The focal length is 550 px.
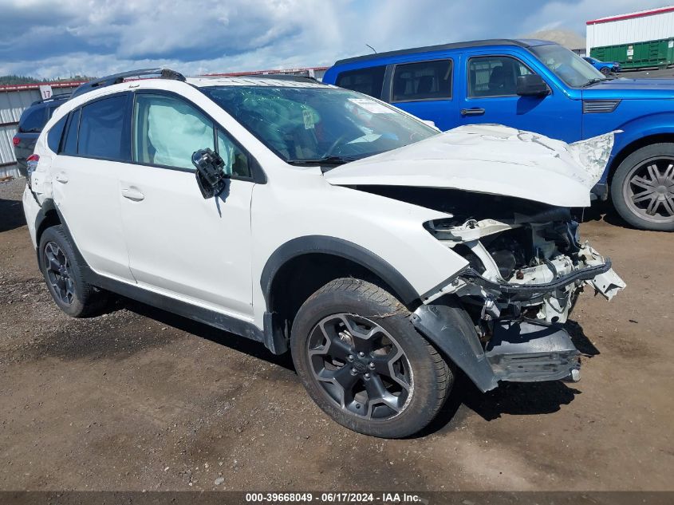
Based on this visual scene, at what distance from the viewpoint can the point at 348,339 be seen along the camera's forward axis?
9.34ft

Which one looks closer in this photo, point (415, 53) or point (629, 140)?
point (629, 140)

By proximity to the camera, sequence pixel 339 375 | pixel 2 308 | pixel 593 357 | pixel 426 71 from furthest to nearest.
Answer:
pixel 426 71
pixel 2 308
pixel 593 357
pixel 339 375

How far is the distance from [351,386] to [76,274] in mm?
2644

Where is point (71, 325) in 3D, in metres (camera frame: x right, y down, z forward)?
(-2.25, 0.62, 4.66)

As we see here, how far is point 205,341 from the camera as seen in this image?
13.7ft

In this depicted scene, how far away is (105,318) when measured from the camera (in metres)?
4.73

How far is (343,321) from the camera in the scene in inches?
110

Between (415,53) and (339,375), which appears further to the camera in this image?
(415,53)

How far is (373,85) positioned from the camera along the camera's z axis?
24.3ft

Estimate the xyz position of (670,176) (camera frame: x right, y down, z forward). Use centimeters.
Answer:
(341, -78, 563)

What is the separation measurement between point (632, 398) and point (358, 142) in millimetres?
2157

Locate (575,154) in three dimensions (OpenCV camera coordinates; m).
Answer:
(1.42, -0.59, 3.29)

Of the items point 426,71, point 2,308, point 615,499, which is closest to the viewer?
point 615,499

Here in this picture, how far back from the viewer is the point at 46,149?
4547 mm

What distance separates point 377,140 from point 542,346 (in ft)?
5.40

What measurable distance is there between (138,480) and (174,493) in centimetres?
23

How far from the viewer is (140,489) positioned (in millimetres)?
2660

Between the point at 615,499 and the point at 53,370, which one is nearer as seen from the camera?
the point at 615,499

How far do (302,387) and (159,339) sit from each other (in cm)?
145

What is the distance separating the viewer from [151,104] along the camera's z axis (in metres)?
3.63

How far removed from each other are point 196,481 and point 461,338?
146cm

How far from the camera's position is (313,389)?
3.04 m
